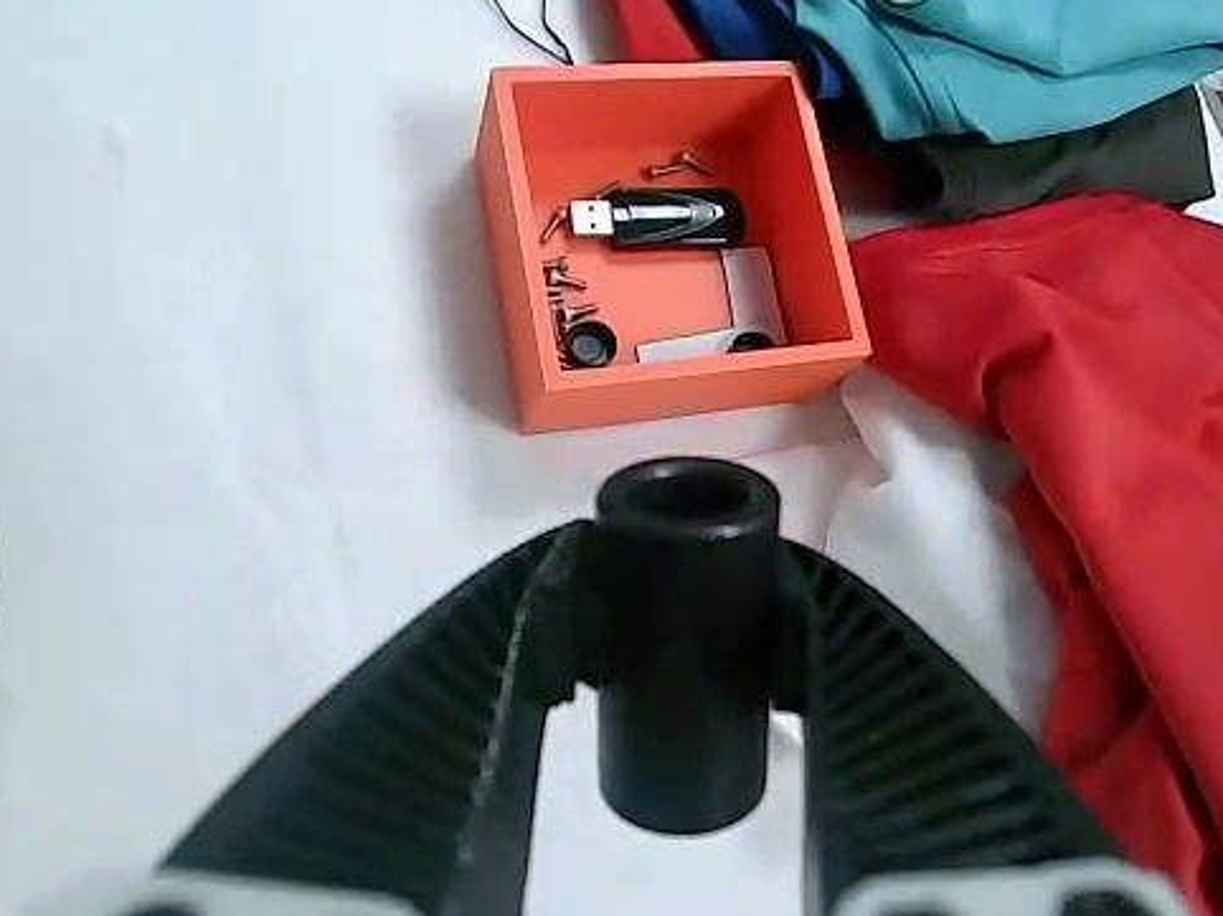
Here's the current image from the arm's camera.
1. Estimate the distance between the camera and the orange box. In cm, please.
36.8
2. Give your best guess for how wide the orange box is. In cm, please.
10.7
